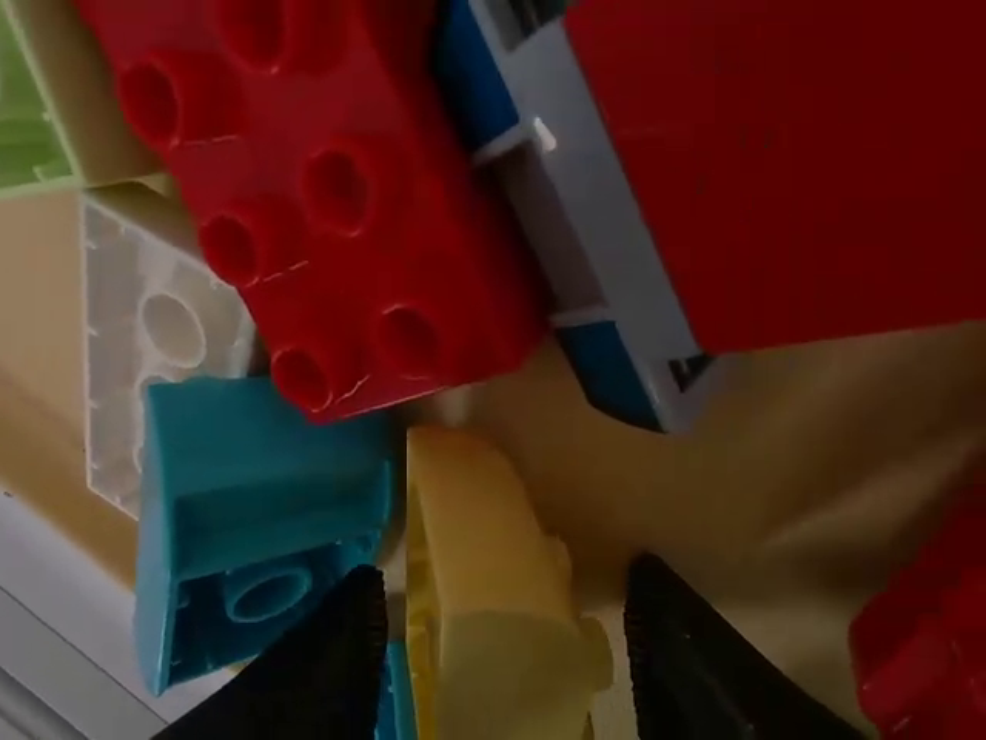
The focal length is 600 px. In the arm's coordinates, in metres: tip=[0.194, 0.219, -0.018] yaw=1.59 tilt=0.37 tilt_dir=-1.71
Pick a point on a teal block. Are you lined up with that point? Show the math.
Teal block: pixel (264, 511)
Spot straight below the gripper: (509, 594)
Gap right in the picture ≈ -0.030 m
Gap up in the picture ≈ 0.020 m
Picture right, in the arm's axes = (cos(yaw), sin(yaw)) = (cos(1.59), sin(1.59)) = (-0.019, 1.000)
Picture up, in the arm's axes = (-sin(yaw), cos(yaw)) = (-1.000, -0.019)
Move = gap right × picture right + gap up × picture up = -0.030 × (-0.019, 1.000) + 0.020 × (-1.000, -0.019) = (-0.019, -0.030) m
New position = tip + move = (0.194, 0.219) + (-0.019, -0.030) = (0.175, 0.189) m
Distance to move = √((-0.019)² + (-0.030)²) = 0.036 m
Lined up (within 0.02 m)? 0.036 ≥ 0.02, so no
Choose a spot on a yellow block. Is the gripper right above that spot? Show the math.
Yellow block: pixel (501, 618)
Spot straight below the gripper: (509, 594)
Gap right in the picture ≈ 0.007 m
Gap up in the picture ≈ 0.016 m (as if seen from straight overhead; perspective puts the point's pixel below the landing spot)
Picture right, in the arm's axes = (cos(yaw), sin(yaw)) = (cos(1.59), sin(1.59)) = (-0.019, 1.000)
Picture up, in the arm's axes = (-sin(yaw), cos(yaw)) = (-1.000, -0.019)
Move = gap right × picture right + gap up × picture up = 0.007 × (-0.019, 1.000) + 0.016 × (-1.000, -0.019) = (-0.016, 0.007) m
New position = tip + move = (0.194, 0.219) + (-0.016, 0.007) = (0.178, 0.226) m
Distance to move = √((-0.016)² + 0.007²) = 0.017 m
Lined up (within 0.02 m)? 0.017 < 0.02, so yes
